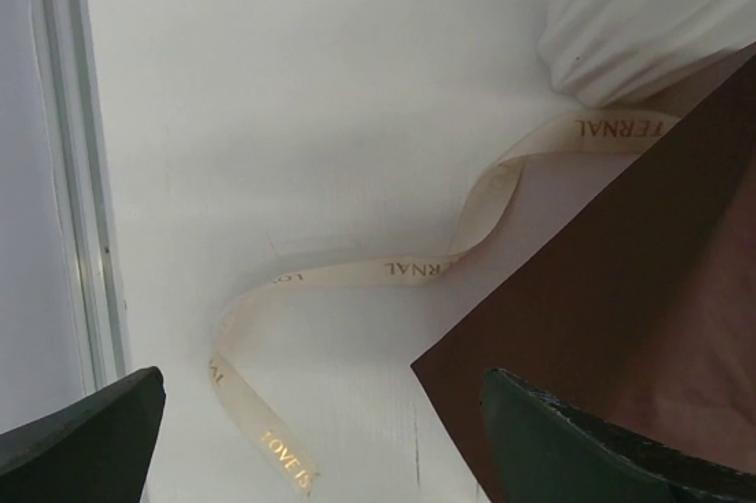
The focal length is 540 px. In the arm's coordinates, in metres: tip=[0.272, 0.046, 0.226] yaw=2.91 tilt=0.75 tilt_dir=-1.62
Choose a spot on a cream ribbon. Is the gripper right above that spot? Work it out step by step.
Cream ribbon: at (611, 130)
Spot straight below the gripper: (376, 295)
Error right in the picture ≈ 0.138 m
Error up in the picture ≈ 0.100 m
Picture right, in the arm's axes = (cos(yaw), sin(yaw)) = (cos(2.91), sin(2.91)) = (-0.973, 0.230)
Picture up, in the arm's axes = (-sin(yaw), cos(yaw)) = (-0.230, -0.973)
Move = error right · picture right + error up · picture up = 0.138 · (-0.973, 0.230) + 0.100 · (-0.230, -0.973) = (-0.157, -0.066) m
Target = tip + move = (0.272, 0.046) + (-0.157, -0.066) = (0.115, -0.020) m
Length of the move = √((-0.157)² + (-0.066)²) = 0.170 m
Lined up (within 0.02 m)? 0.170 ≥ 0.02, so no
